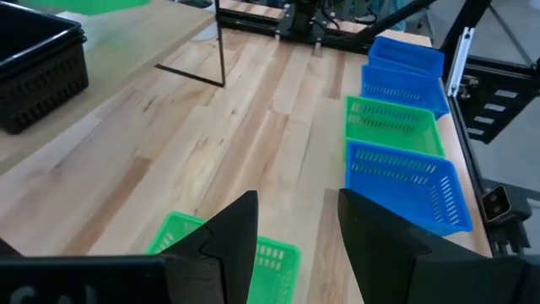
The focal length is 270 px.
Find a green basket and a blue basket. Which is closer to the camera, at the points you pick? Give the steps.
Green basket: pixel (394, 126), depth: about 51.1 cm
Blue basket: pixel (413, 89), depth: about 56.5 cm
Compare the depths: 51.1 < 56.5
Closer: green basket
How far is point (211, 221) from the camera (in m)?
0.077
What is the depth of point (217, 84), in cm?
56.7
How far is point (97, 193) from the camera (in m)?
0.378
